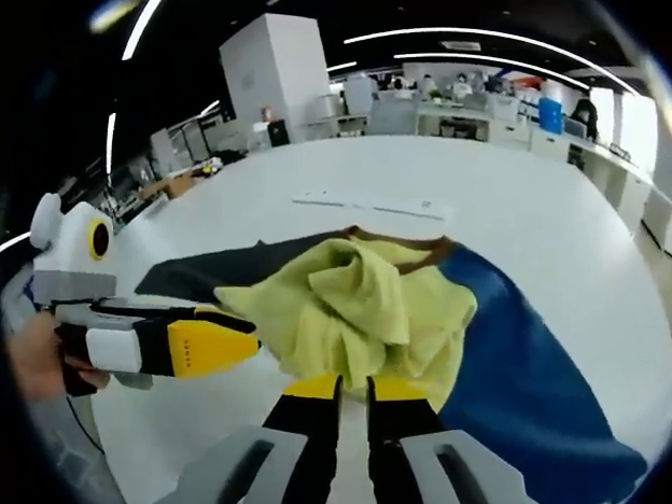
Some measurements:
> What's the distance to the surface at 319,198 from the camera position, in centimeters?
~43.0 centimeters
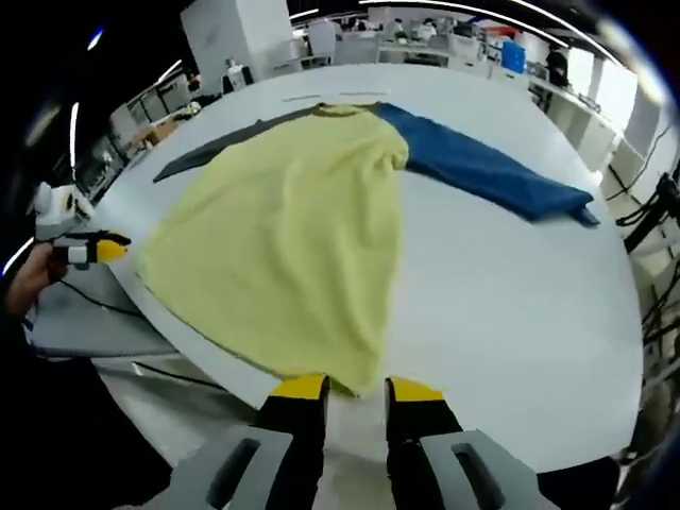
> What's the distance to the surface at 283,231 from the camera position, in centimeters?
~19.7 centimeters
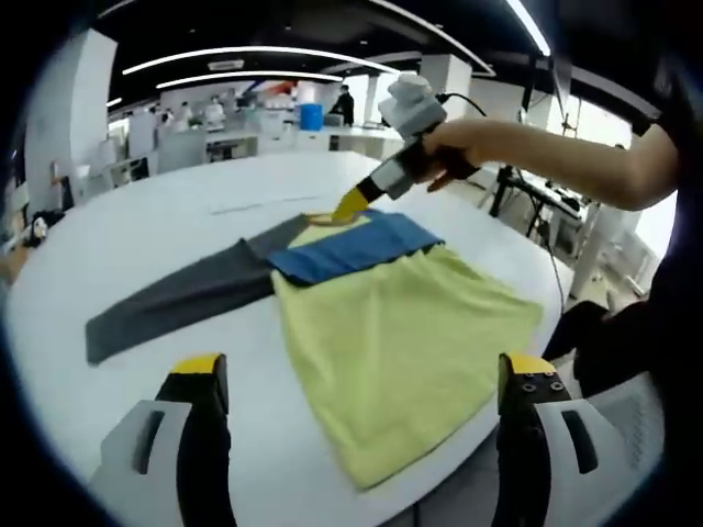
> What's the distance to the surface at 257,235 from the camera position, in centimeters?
~37.6 centimeters
